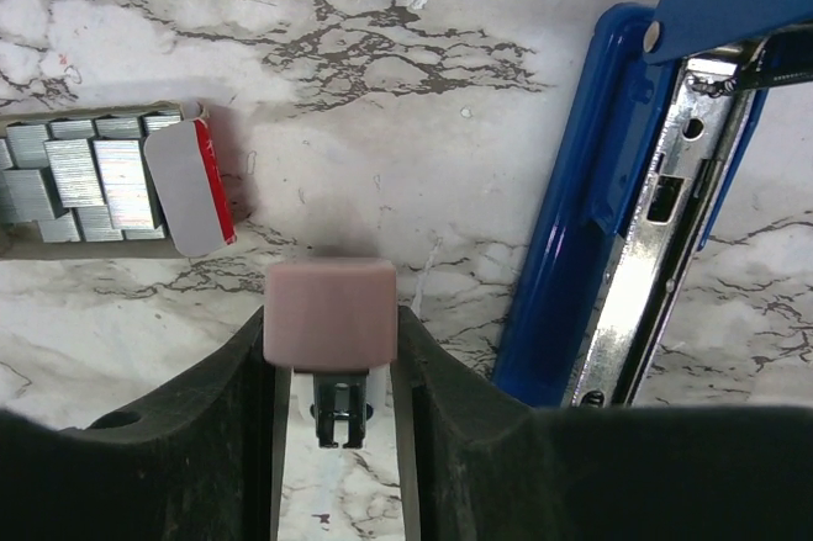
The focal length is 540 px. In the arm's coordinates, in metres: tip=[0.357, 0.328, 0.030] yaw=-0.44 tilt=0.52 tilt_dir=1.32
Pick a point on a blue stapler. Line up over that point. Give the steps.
Blue stapler: at (765, 22)
Going straight down, the gripper lands at: (347, 295)
Error right in the image ≈ 0.067 m
Error up in the image ≈ 0.074 m
Image right, in the arm's axes = (cos(yaw), sin(yaw)) = (cos(-0.44), sin(-0.44)) = (0.905, -0.426)
Image up, in the arm's axes = (-sin(yaw), cos(yaw)) = (0.426, 0.905)
Move = error right × image right + error up × image up = 0.067 × (0.905, -0.426) + 0.074 × (0.426, 0.905) = (0.092, 0.038) m
Target = tip + move = (0.357, 0.328) + (0.092, 0.038) = (0.449, 0.366) m
Distance to move = √(0.092² + 0.038²) = 0.100 m
Lined up before moving (within 0.02 m)? 0.100 ≥ 0.02, so no
